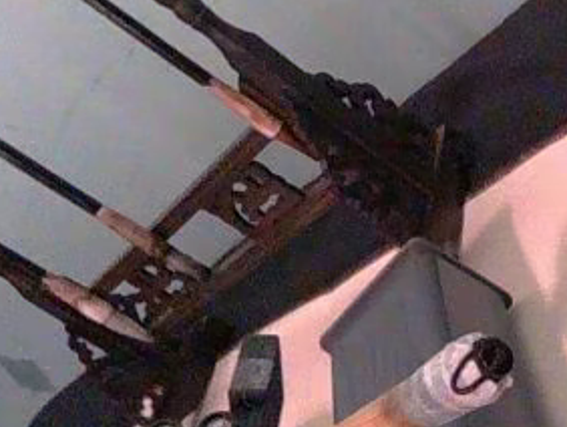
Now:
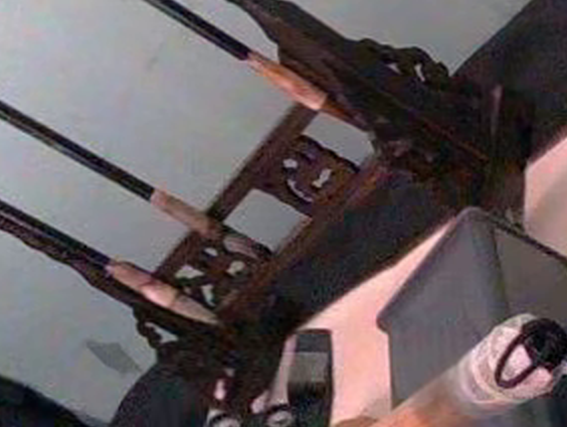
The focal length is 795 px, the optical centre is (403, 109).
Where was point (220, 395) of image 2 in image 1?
[147, 413]
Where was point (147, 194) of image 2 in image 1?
[94, 209]
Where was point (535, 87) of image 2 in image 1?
[477, 128]
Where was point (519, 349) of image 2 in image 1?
[471, 363]
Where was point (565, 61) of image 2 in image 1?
[506, 105]
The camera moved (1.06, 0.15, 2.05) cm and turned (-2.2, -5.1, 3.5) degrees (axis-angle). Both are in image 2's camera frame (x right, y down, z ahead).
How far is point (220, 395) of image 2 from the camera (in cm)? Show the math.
Same point in image 1: (147, 413)
Lens distortion: small
With the camera's turn undone = (147, 413) rotated by (2.2, 5.1, -3.5) degrees = (243, 384)
Shift in x = 243 − 220 = 23 px
Pixels from centre = 243 − 403 = -160 px
Depth = (focal length × move right − pixels from centre × move ahead) ÷ shift = (795 × 1.06 − (-160) × 2.05) ÷ 23 = (842.7 − (-328)) ÷ 23 = 1170.7 ÷ 23 = 50.9 cm
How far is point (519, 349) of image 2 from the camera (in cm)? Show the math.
Same point in image 1: (471, 363)
Lens distortion: small
With the camera's turn undone = (471, 363) rotated by (2.2, 5.1, -3.5) degrees = (556, 326)
Shift in x = 556 − 519 = 37 px
Pixels from centre = 556 − 403 = 153 px
Depth = (focal length × move right − pixels from centre × move ahead) ÷ shift = (795 × 1.06 − 153 × 2.05) ÷ 37 = (842.7 − 313.65) ÷ 37 = 529.05 ÷ 37 = 14.3 cm
